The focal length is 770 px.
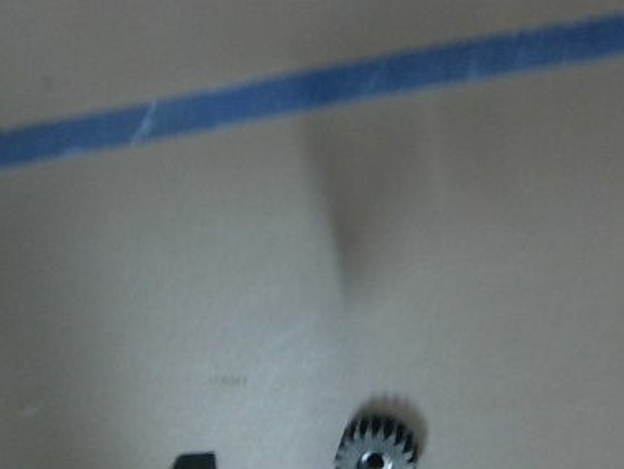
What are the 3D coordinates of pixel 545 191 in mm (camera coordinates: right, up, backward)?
(60, 11, -192)

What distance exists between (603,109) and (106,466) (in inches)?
6.72

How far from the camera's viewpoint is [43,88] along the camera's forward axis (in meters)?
0.21

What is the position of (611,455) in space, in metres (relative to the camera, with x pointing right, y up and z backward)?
(0.080, -0.059, -0.202)

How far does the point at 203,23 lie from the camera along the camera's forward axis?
0.654 feet

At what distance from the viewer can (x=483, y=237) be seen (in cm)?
19.7

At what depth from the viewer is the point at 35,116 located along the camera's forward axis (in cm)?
21.3

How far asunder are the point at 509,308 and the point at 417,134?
0.170 ft

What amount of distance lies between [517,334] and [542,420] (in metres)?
0.03

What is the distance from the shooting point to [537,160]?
0.625 ft

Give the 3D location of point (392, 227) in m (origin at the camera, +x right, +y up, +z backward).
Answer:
(0.021, 0.002, -0.201)

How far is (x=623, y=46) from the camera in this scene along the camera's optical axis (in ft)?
0.59

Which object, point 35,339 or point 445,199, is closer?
point 445,199

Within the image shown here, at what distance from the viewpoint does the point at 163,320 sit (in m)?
0.22

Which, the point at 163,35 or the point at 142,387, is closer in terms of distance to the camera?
the point at 163,35

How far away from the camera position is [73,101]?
210 millimetres

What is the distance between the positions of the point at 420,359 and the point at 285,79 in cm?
8.3

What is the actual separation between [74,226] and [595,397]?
14.8cm

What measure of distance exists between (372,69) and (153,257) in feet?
0.26

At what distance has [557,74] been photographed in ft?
0.61

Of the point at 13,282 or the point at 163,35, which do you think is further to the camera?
the point at 13,282
